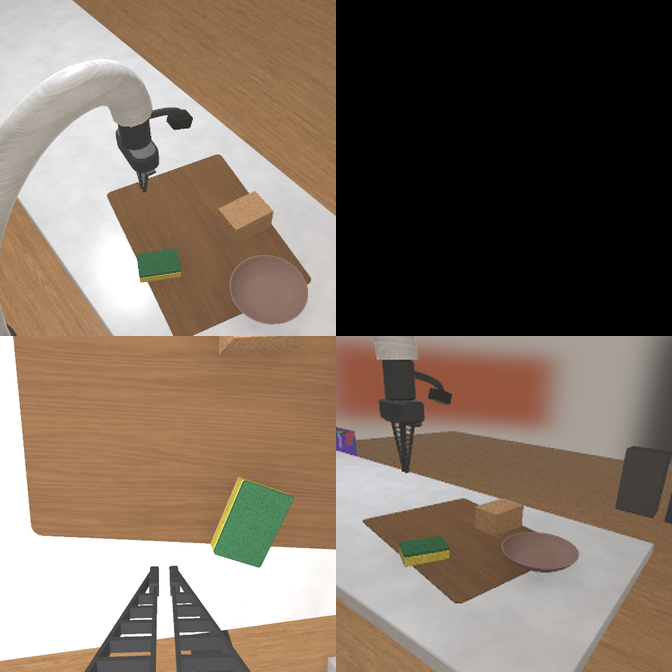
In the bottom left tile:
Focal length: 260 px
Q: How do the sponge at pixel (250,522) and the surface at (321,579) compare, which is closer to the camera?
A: The sponge at pixel (250,522)
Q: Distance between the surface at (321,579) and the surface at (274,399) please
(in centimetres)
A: 22.9 cm
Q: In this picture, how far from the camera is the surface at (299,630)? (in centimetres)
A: 109.7 cm
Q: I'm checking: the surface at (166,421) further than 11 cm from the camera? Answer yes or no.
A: Yes
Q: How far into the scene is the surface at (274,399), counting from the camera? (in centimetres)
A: 27.0 cm
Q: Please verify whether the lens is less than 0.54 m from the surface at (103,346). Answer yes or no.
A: Yes
